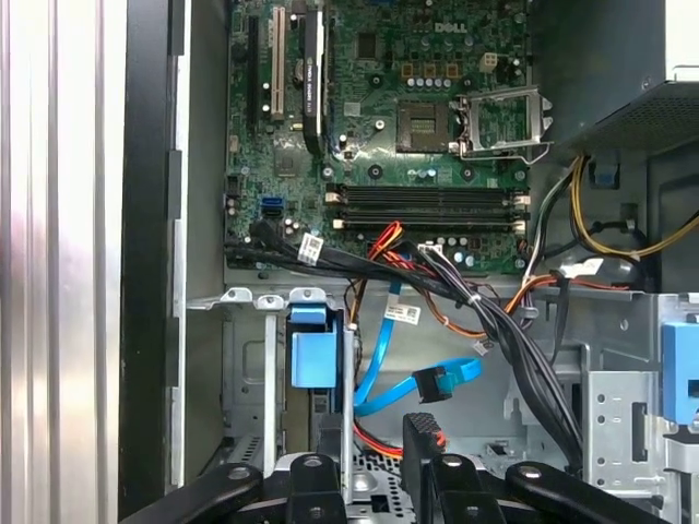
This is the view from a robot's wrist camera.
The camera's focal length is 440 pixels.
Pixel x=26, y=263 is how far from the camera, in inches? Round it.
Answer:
14 in
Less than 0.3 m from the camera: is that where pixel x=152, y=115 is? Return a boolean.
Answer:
true
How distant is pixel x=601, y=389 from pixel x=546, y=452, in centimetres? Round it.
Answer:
15 cm
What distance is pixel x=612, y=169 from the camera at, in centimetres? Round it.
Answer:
37 cm
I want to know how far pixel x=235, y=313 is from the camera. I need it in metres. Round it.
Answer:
0.36 m
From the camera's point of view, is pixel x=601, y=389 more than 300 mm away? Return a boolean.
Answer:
false
